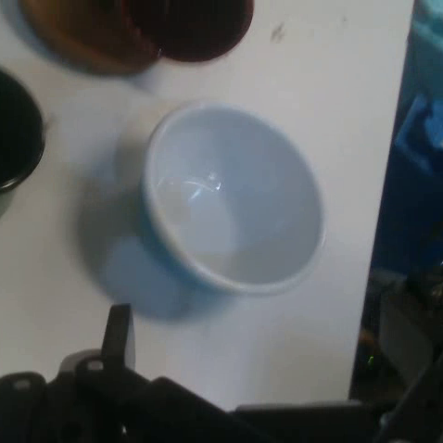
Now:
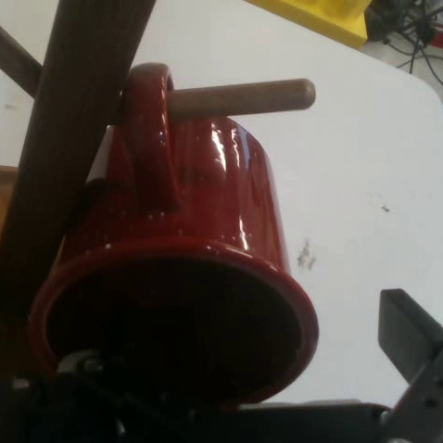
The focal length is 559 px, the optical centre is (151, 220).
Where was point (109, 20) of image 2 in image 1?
out of view
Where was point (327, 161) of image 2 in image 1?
out of view
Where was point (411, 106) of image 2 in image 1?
out of view
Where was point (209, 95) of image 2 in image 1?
out of view
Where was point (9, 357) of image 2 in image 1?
[94, 28]
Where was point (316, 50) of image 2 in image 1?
out of view
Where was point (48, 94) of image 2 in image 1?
out of view
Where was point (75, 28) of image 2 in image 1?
out of view
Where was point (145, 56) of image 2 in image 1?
out of view
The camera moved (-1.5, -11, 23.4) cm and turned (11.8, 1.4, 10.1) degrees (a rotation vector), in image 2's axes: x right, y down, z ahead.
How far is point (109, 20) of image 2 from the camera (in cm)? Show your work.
Same point in image 1: out of view, so can't triangulate
Estimated depth ≈ 14.6 cm
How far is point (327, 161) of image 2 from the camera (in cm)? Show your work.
Same point in image 1: out of view, so can't triangulate
Estimated depth ≈ 45.1 cm
